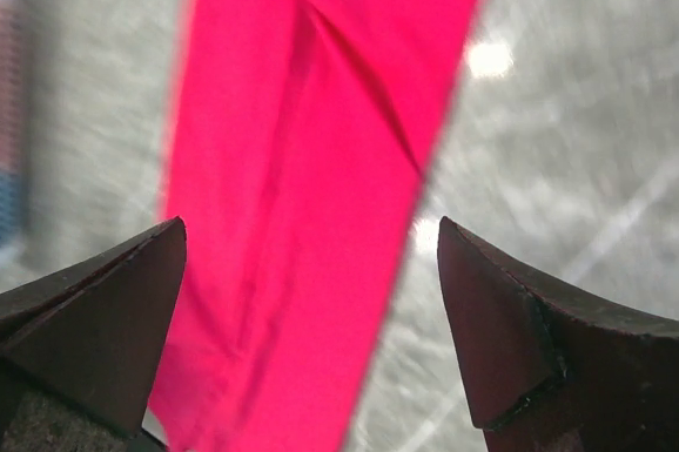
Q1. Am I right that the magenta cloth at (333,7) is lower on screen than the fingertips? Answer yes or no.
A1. no

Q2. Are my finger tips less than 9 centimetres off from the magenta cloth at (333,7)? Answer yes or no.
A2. no

